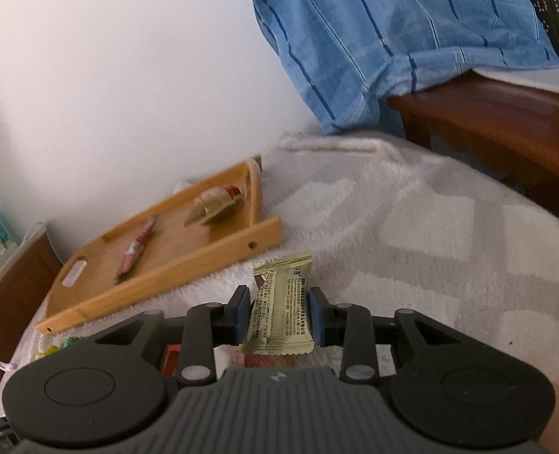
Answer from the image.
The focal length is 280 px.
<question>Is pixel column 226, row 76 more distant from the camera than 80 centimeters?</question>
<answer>no</answer>
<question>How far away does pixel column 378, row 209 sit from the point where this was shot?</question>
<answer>Estimated at 23.3 centimeters.</answer>
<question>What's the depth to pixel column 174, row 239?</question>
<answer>The camera is 34.4 centimeters from pixel column 174, row 239.</answer>
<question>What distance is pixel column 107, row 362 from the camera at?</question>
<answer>5.4 centimeters from the camera.</answer>
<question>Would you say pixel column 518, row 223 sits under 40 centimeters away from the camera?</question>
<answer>yes</answer>
